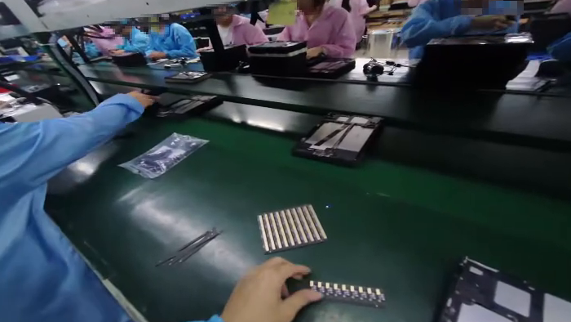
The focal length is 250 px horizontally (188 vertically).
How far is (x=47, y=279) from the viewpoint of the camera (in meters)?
0.594

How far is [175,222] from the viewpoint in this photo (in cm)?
47.6

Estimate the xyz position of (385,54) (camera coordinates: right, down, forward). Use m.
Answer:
(1.255, -1.785, 3.066)

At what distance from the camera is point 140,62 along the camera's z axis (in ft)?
6.020

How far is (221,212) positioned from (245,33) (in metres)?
1.600

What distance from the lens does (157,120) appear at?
2.792 ft

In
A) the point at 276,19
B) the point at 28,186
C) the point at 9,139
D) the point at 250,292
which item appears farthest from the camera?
the point at 276,19

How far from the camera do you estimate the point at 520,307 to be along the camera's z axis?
30.6 centimetres

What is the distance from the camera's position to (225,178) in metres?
0.566

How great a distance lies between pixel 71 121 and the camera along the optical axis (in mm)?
583

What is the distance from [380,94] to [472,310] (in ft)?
3.019

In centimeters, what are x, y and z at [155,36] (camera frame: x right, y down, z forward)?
(-108.6, -137.7, 192.1)

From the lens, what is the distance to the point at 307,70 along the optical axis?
110.0 centimetres

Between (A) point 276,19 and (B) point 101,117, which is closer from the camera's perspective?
(B) point 101,117

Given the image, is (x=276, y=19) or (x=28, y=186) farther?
(x=276, y=19)

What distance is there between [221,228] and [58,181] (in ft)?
1.647

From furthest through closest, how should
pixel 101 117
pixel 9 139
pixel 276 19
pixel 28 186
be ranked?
1. pixel 276 19
2. pixel 101 117
3. pixel 28 186
4. pixel 9 139

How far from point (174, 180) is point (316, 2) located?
1330 millimetres

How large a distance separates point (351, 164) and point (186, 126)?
1.806 ft

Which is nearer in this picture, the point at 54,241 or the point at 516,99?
the point at 54,241

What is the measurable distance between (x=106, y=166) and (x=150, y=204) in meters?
0.256

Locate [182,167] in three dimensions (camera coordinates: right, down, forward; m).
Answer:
(-0.252, 0.020, 0.617)

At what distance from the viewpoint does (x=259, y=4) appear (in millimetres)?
432
